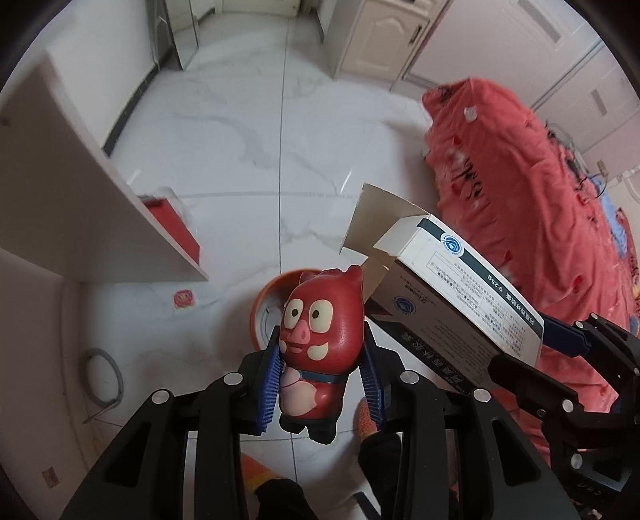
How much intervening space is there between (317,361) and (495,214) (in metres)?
0.740

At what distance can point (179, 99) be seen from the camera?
2.654 feet

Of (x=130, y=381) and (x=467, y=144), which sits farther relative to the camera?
(x=467, y=144)

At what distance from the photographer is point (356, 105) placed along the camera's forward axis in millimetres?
983

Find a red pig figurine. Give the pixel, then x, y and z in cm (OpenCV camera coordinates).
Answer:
(320, 343), at (0.1, 2.6, 9.0)

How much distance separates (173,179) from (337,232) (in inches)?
24.34

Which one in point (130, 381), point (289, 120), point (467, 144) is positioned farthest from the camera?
point (289, 120)

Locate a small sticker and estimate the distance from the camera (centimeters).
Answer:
[184, 299], 64.4 centimeters

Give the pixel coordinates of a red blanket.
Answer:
(540,192)

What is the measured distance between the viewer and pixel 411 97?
111.7 cm

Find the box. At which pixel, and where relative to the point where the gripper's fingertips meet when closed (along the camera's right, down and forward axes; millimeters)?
(452, 303), offset (58, -22, -36)

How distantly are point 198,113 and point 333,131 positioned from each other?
23.81 inches

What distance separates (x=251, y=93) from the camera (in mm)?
883

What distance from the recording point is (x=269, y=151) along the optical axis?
81.8cm

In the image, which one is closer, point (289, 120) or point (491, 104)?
point (491, 104)

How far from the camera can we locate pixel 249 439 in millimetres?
585

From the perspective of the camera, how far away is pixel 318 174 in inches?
32.77

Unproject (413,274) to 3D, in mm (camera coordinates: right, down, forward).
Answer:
(41, 0, 101)

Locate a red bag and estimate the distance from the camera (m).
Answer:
(171,224), 0.438 m

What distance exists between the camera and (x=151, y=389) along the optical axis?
0.553 m

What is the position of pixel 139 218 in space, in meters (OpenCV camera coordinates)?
(-0.252, -0.078, 0.270)

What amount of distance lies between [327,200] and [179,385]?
2.499 ft

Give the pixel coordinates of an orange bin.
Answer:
(269, 297)
